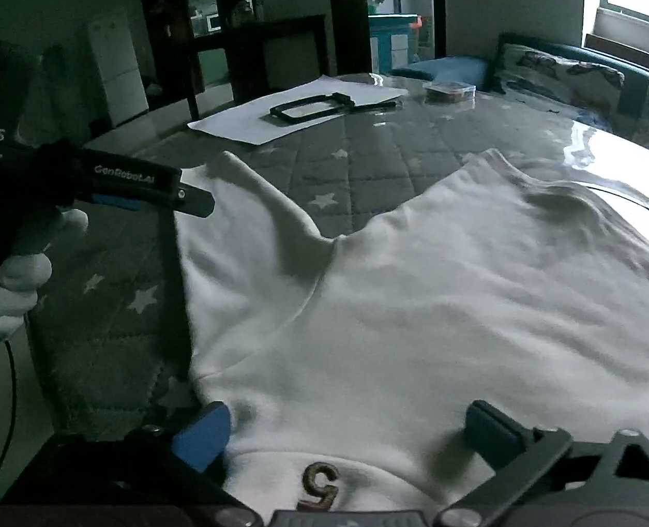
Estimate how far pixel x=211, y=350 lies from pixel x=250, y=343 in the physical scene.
Around 2.2 centimetres.
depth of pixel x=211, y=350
19.4 centimetres.
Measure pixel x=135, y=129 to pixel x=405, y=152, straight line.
roughly 401.9 centimetres
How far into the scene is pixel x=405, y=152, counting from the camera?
It's 38.2 centimetres away.
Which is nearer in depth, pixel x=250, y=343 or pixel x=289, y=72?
Pixel x=250, y=343 is closest.
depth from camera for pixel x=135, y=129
Looks like 354.7 centimetres.
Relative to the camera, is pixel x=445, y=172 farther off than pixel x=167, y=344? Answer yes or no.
yes
